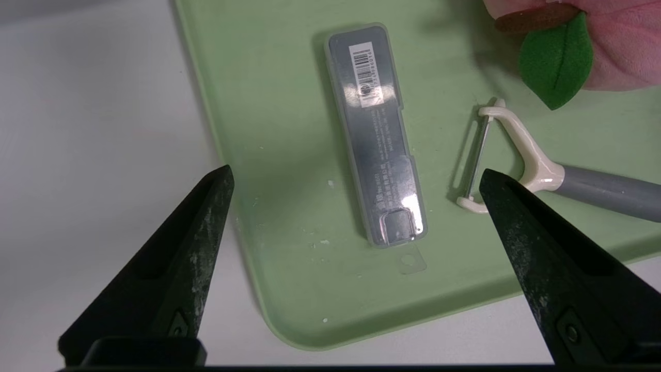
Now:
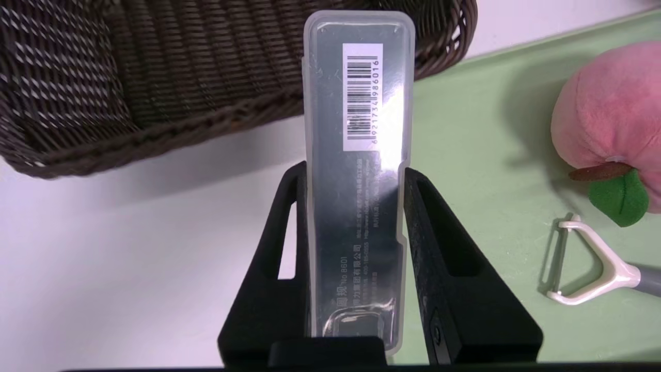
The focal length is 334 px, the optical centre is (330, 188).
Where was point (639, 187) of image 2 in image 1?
[584, 41]
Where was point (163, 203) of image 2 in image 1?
out of view
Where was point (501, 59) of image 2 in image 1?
out of view
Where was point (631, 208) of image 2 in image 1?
[569, 78]
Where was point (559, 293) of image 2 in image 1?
[470, 199]
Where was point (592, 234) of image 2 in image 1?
[515, 124]
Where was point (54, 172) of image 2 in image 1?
out of view
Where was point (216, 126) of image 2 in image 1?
out of view
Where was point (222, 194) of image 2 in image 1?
out of view
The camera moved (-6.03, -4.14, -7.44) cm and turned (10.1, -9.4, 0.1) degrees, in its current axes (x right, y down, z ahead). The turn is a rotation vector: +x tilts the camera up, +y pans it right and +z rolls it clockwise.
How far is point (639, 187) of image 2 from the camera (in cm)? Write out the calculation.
Same point in image 1: (584, 41)
Lens distortion: small
Without the rotation = (584, 41) rotated by (-10.1, 9.4, -0.1) degrees = (662, 90)
Disparity in y = 90 - 187 = -97 px
Pixels from centre = 90 - 188 = -98 px
Depth = (focal length * move down - pixels from centre * move ahead) / disparity = (334 * (-4.14) - (-98) * (-7.44)) / (-97) = (-1382.76 - 729.12) / (-97) = -2111.88 / (-97) = 21.8 cm
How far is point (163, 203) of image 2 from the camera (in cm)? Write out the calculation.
Same point in image 1: out of view, so can't triangulate
Depth: about 29.5 cm
